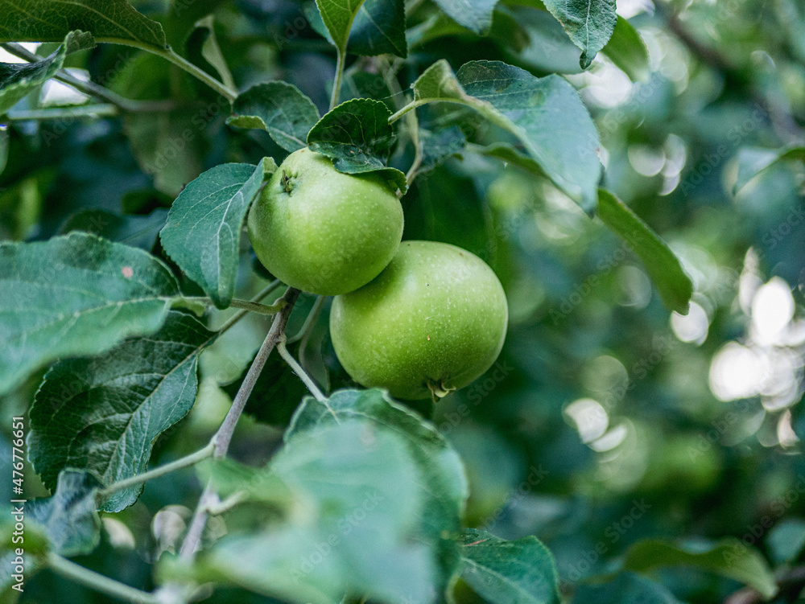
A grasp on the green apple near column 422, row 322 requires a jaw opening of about 6.4 centimetres.
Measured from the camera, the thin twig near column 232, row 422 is 29.1 centimetres away.
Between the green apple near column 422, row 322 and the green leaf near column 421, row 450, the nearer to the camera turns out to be the green leaf.
